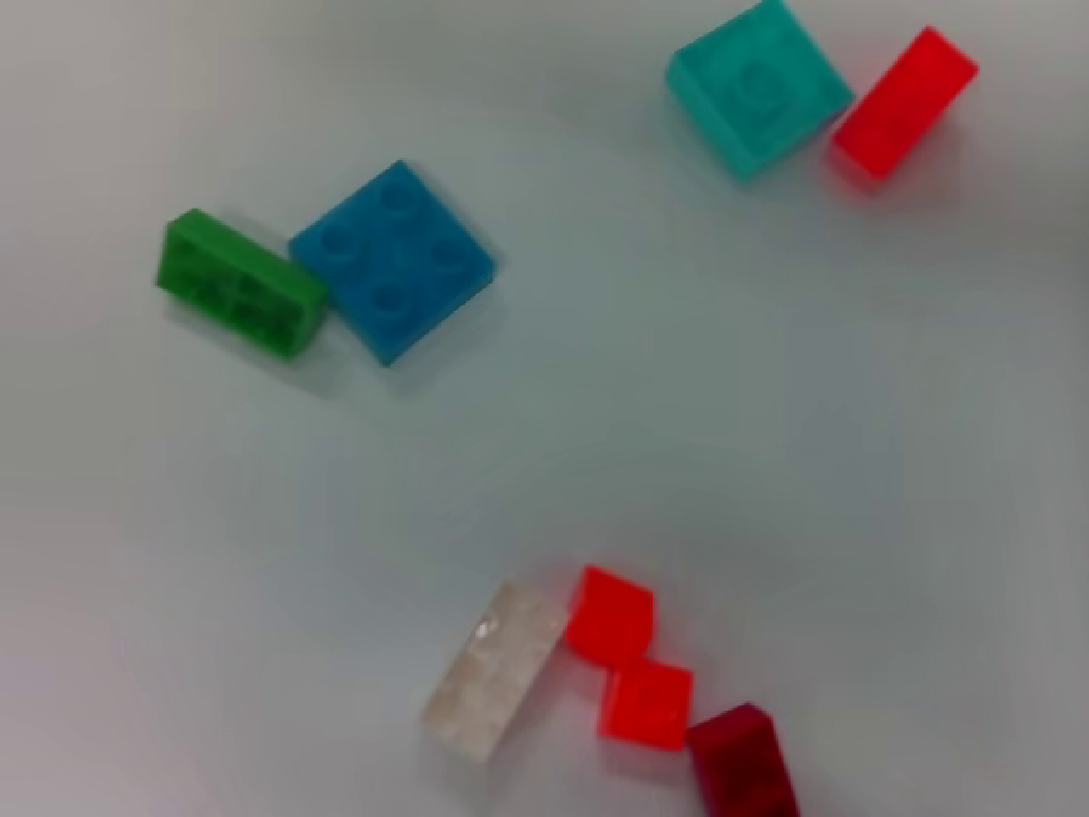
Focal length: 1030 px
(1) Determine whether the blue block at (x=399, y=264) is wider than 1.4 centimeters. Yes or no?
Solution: yes
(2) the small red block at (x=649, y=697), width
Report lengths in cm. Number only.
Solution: 1.6
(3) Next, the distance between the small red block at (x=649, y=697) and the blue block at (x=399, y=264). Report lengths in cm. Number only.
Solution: 10.1
